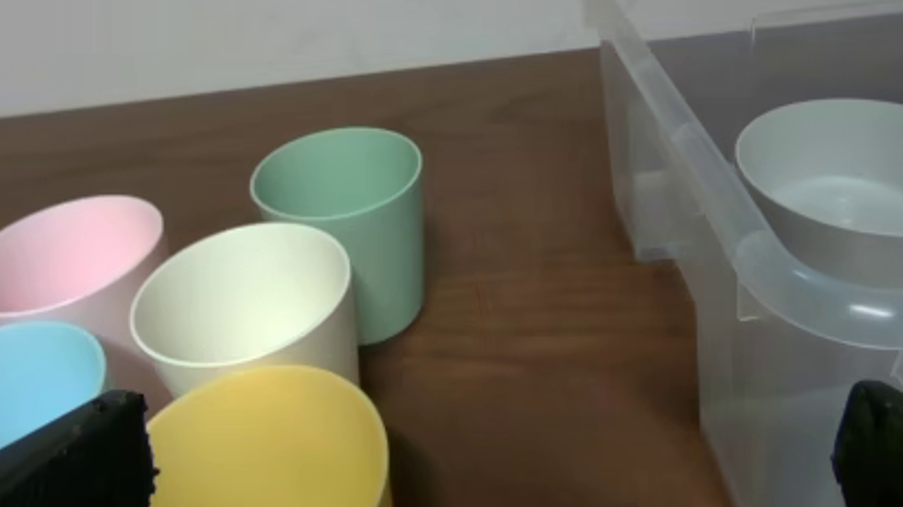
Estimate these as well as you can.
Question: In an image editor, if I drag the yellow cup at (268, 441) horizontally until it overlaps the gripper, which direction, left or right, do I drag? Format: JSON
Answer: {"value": "right"}

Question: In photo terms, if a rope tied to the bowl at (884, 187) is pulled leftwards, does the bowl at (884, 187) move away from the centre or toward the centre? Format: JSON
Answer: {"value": "toward the centre"}

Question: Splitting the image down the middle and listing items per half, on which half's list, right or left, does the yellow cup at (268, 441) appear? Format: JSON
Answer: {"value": "left"}

